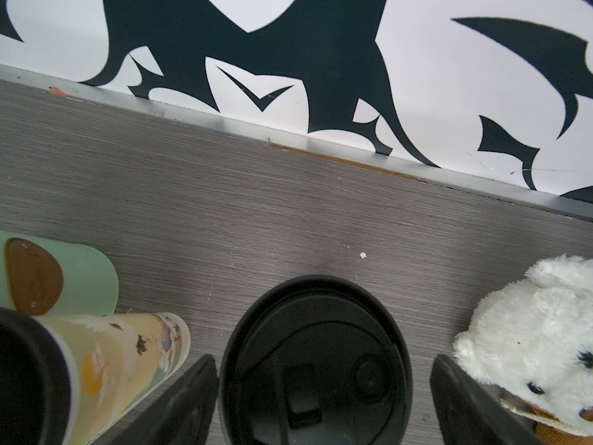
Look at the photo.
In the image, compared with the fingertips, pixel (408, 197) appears higher.
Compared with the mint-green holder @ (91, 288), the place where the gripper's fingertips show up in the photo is lower.
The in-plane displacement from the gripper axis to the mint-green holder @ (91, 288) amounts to 22 cm left and 7 cm down.
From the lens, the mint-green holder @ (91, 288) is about 23 cm away.
